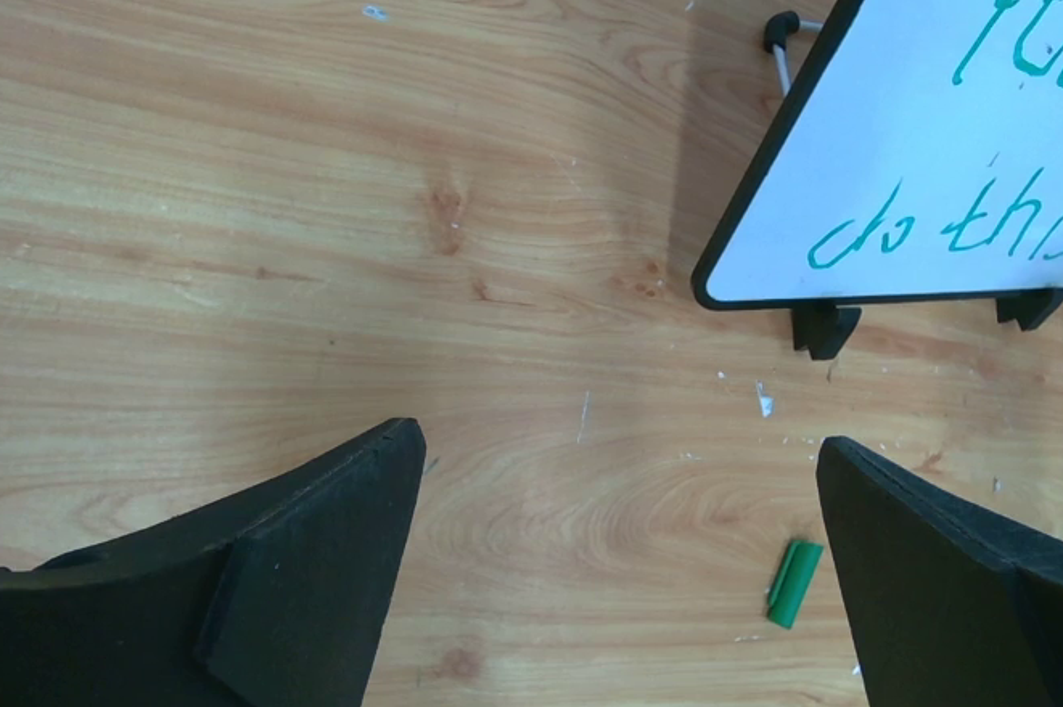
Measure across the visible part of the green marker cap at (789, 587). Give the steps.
Actual size ≈ 3.9 cm
Endpoints: (775, 622), (808, 541)
Apparent size = √((808 − 775)² + (622 − 541)²) = 87 px
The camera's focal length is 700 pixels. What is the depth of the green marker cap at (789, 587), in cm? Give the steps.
Depth = focal length × actual size / apparent size = 700 × 3.9 / 87 = 31.4 cm
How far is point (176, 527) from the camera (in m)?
0.086
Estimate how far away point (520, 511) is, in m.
0.271
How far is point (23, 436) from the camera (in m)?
0.205
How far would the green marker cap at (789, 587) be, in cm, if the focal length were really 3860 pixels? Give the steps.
Depth = focal length × actual size / apparent size = 3860 × 3.9 / 87 = 173.0 cm
